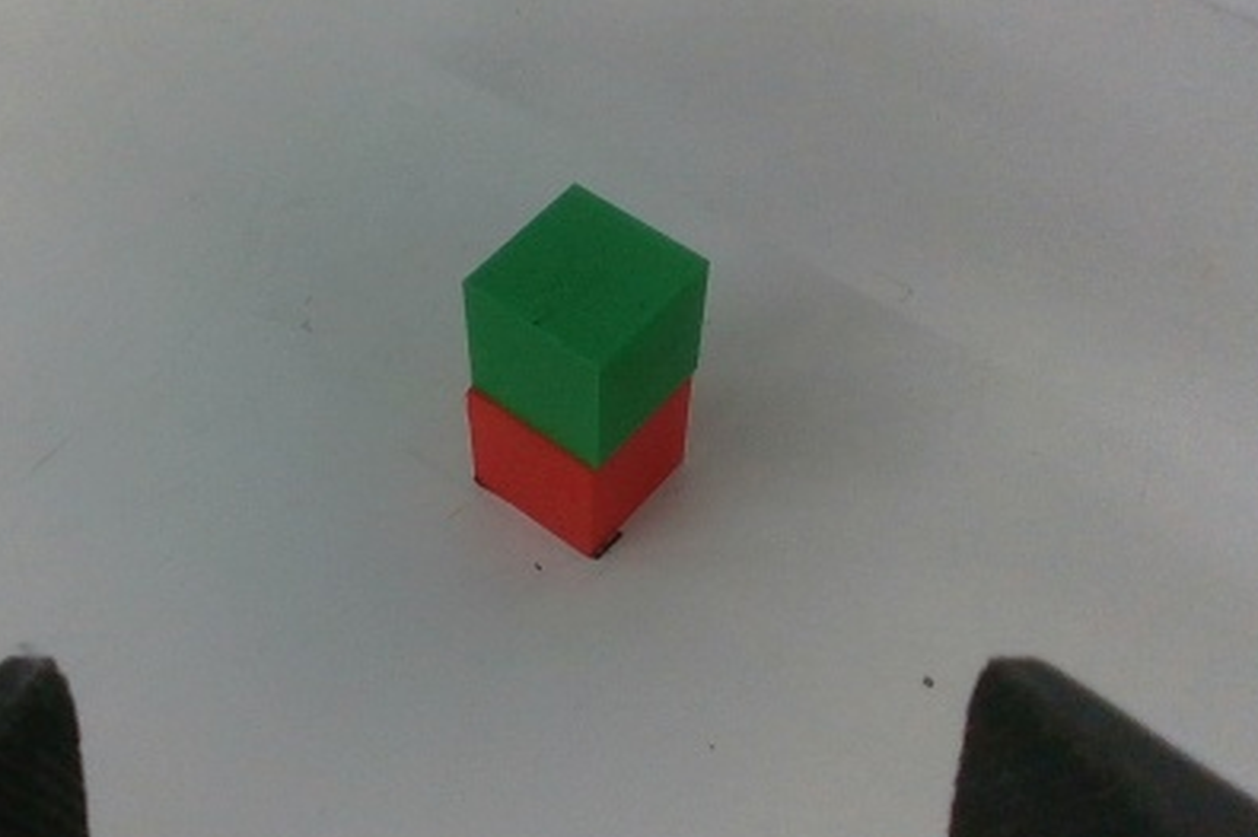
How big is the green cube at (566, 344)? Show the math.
Real size ≈ 6.8 cm
Edge pixels: (517, 416), (648, 228)
Size in the image = √((648 − 517)² + (416 − 228)²) = 229 px
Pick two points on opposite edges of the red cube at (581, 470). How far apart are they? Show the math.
Real size ≈ 6.6 cm
Edge pixels: (475, 475), (676, 466)
Size in the image = √((676 − 475)² + (475 − 466)²) = 201 px
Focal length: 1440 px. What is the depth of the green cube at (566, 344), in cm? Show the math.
Distance = focal length × real size / size in the image = 1440 × 6.8 / 229 = 42.8 cm
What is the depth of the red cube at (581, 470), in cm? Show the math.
Distance = focal length × real size / size in the image = 1440 × 6.6 / 201 = 47.3 cm
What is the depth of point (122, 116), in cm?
60.4
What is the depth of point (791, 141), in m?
0.57
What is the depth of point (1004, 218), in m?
0.54
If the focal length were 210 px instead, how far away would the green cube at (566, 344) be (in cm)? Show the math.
Distance = focal length × real size / size in the image = 210 × 6.8 / 229 = 6.2 cm
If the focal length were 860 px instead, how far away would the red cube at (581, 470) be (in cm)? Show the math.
Distance = focal length × real size / size in the image = 860 × 6.6 / 201 = 28.2 cm
